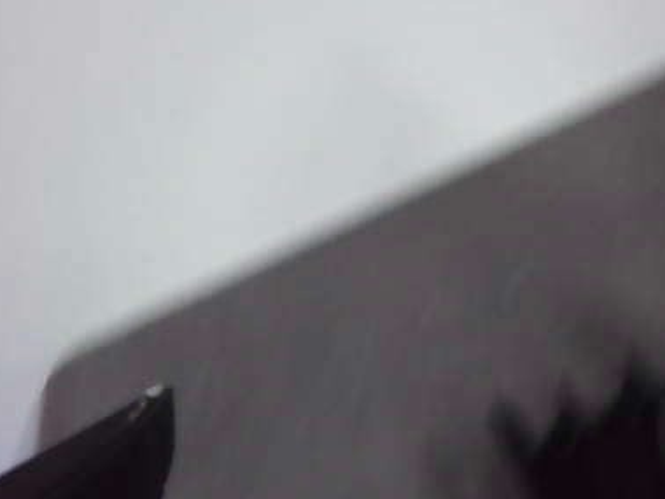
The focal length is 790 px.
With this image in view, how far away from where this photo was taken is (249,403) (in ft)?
2.58

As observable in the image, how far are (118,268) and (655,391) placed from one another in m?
0.60

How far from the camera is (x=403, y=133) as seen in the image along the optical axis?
0.89m

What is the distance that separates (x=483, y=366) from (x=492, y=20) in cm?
37.6

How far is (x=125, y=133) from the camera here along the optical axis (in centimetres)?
84.6

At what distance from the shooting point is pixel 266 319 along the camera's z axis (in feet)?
2.83

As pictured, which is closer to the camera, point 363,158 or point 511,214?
point 511,214

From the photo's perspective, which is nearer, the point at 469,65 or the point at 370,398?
the point at 370,398

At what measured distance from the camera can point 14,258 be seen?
0.90m

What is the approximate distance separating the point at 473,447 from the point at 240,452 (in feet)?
0.74

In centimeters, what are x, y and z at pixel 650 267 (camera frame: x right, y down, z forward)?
(28.7, 1.6, 69.4)

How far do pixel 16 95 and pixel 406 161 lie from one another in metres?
0.41

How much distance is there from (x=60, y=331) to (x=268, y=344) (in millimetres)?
276

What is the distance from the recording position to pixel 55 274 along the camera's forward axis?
0.92 metres

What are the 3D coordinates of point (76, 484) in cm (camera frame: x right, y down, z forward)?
(-3.1, 2.9, 10.2)

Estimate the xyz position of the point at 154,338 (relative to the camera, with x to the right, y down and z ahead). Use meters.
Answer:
(-0.198, 0.100, 0.923)

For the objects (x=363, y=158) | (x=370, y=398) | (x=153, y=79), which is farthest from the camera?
(x=363, y=158)

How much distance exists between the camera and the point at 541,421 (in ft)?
2.07

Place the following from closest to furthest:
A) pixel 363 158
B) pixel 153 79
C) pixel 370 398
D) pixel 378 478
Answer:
pixel 378 478, pixel 370 398, pixel 153 79, pixel 363 158

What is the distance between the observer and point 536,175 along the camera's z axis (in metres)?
0.85

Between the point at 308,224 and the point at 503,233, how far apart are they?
9.55 inches

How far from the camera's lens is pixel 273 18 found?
0.80m

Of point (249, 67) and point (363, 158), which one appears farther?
point (363, 158)
